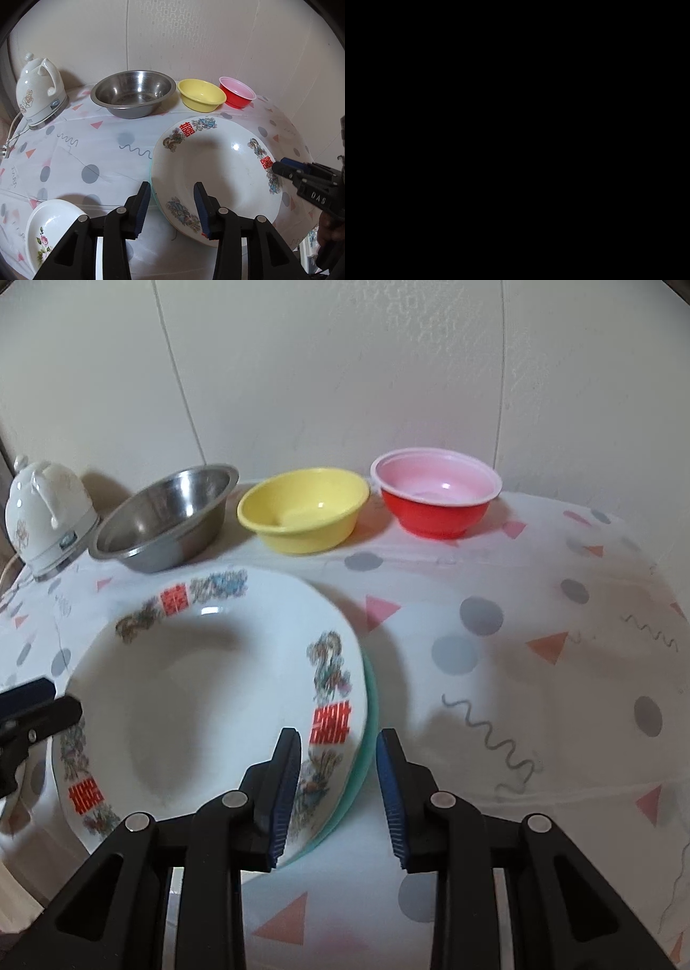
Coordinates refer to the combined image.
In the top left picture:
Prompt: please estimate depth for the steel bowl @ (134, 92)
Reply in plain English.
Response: It's 29.9 centimeters away.

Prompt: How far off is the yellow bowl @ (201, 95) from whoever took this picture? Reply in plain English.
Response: Estimated at 32.4 centimeters.

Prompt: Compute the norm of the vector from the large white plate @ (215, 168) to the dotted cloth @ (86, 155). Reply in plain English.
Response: Just about 20.7 centimeters.

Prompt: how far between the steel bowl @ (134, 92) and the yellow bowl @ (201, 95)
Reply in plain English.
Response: Just about 17.6 centimeters.

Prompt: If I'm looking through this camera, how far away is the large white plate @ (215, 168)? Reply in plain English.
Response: Somewhere near 18.9 centimeters.

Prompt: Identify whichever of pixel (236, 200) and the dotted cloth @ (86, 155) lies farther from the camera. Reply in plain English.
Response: The dotted cloth @ (86, 155).

